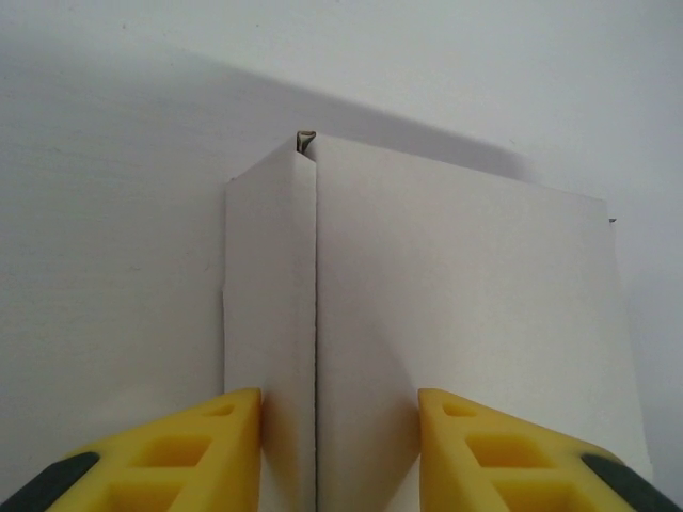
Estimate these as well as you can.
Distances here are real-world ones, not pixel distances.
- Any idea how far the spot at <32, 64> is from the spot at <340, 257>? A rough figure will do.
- That's roughly 8 cm.
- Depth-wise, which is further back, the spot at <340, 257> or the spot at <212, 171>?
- The spot at <212, 171> is the more distant one.
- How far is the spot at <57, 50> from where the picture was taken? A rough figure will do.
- I'd say 9 cm.
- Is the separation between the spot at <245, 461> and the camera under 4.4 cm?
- No
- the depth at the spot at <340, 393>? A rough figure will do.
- 9 cm from the camera.
